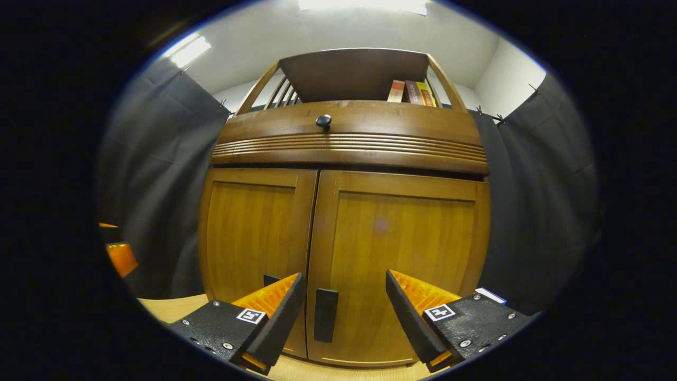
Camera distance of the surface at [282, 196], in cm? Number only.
26.8
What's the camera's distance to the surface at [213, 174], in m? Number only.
0.297
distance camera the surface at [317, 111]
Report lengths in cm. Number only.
28.8
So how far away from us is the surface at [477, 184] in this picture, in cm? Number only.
20.2
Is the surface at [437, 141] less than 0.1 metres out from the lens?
no
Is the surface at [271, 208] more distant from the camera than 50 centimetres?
no
